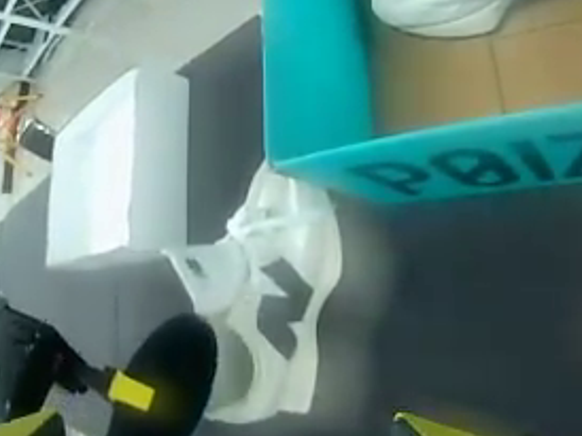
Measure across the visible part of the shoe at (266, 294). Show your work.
True size: about 22.9 cm
Edges: (244, 204), (295, 410)
Size in the image = sqrt((295 - 244)^2 + (410 - 204)^2) = 212 px
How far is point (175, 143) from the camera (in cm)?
66.9
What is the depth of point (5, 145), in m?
4.317
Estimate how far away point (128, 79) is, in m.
0.658
